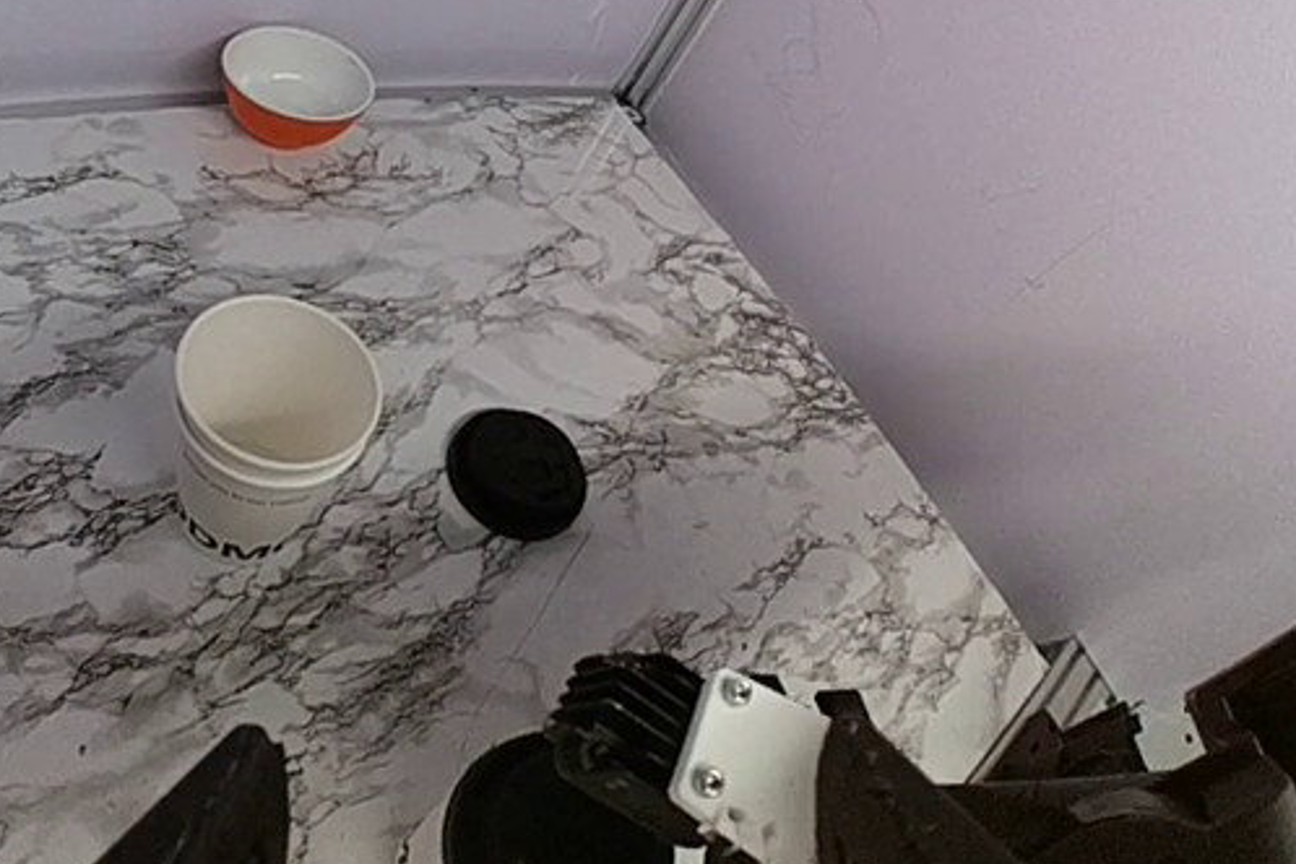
Query: Compared with 4 cm, is the black lid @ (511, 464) wider?
Result: yes
Query: What camera-frame translation would place the black lid @ (511, 464) exactly where the small orange-and-white bowl @ (313, 71) is (left/right, up/down, forward/back)? Answer in centimetres. Round it.
Result: 16 cm to the left; 28 cm up; 15 cm forward
